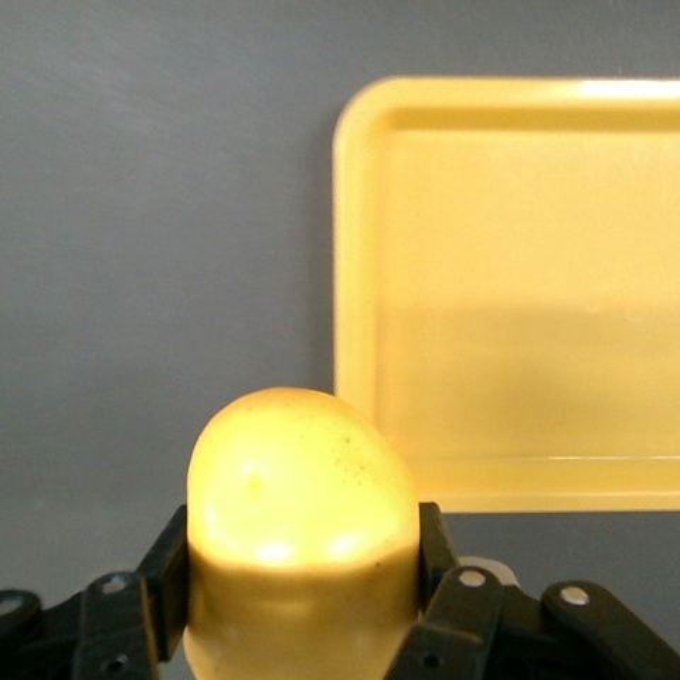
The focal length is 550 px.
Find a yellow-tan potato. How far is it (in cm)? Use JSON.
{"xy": [298, 517], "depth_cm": 13.0}
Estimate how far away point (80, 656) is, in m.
0.087
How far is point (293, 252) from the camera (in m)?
0.346
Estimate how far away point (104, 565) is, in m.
0.407
